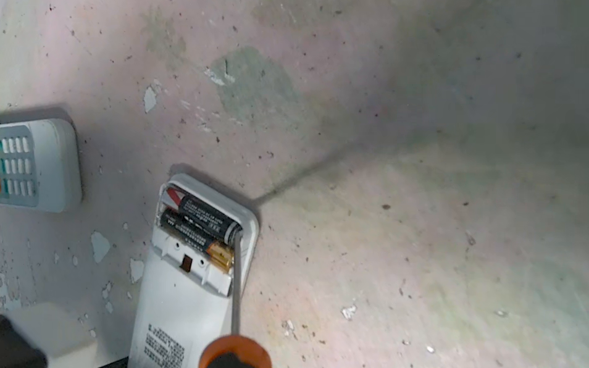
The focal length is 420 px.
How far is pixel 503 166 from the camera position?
145 millimetres

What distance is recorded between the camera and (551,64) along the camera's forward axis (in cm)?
13.5

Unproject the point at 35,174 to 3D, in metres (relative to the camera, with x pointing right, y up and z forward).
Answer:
(-0.168, 0.005, 0.247)

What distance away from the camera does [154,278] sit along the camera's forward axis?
20.4 centimetres

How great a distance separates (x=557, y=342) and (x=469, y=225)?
0.041m

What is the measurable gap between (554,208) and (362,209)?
0.192 ft

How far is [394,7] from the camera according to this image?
15.1 centimetres

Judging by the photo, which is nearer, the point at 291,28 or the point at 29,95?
the point at 291,28

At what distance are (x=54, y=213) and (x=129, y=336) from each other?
9.7cm

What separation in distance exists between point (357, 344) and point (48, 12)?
250 millimetres

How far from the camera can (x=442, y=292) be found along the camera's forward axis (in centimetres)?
16.0

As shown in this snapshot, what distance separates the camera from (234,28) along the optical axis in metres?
0.181

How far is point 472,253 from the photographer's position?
0.153m

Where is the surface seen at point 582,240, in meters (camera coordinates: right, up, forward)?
(0.083, -0.015, 0.139)

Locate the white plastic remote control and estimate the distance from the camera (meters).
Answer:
(178,320), 0.201 meters

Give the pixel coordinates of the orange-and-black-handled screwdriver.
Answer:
(234, 355)

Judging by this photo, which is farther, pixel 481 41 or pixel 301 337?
pixel 301 337

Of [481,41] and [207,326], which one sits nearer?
[481,41]

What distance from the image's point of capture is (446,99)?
0.489 ft
